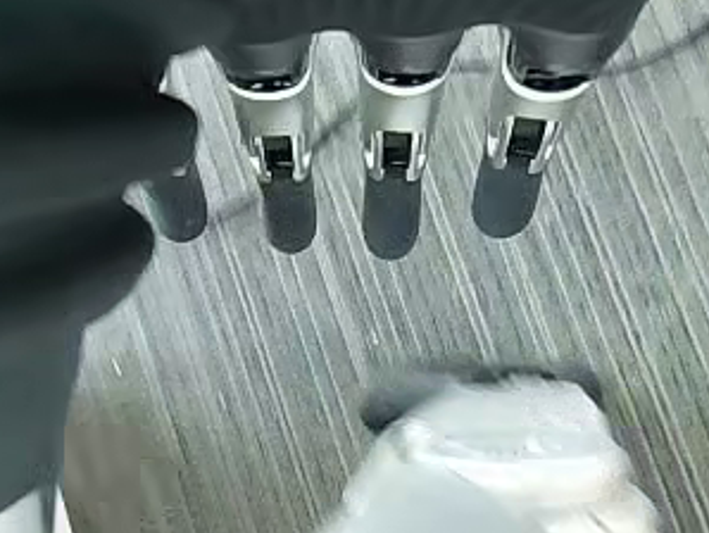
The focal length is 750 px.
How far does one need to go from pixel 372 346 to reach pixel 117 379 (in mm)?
257

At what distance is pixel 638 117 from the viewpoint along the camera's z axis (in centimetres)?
62.5

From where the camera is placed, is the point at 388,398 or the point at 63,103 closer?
the point at 63,103

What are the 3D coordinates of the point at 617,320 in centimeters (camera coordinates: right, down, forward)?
(21.3, 4.5, 61.2)

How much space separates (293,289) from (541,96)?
0.539 meters

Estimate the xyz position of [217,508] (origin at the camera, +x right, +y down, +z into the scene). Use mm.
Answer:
(-130, 228, 678)

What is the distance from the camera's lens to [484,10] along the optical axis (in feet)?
0.323

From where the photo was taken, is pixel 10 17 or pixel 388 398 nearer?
pixel 10 17

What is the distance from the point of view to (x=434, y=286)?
649 mm

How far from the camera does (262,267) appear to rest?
0.689m

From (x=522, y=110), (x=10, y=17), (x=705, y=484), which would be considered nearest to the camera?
(x=10, y=17)

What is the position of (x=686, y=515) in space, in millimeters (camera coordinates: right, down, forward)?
(264, 199, 585)

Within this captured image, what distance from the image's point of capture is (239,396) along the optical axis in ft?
2.239

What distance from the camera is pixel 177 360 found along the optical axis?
0.701m

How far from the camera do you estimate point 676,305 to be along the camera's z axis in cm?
60.4

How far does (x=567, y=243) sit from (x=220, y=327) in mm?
318

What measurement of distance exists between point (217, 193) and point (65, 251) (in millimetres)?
655

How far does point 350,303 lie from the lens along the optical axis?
0.665 m

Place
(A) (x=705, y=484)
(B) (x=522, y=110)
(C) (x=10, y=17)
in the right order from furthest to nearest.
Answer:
(A) (x=705, y=484)
(B) (x=522, y=110)
(C) (x=10, y=17)

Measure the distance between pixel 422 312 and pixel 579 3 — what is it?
0.556 metres

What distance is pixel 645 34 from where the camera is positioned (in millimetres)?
630

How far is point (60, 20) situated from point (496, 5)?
60 mm

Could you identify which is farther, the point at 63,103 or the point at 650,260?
the point at 650,260
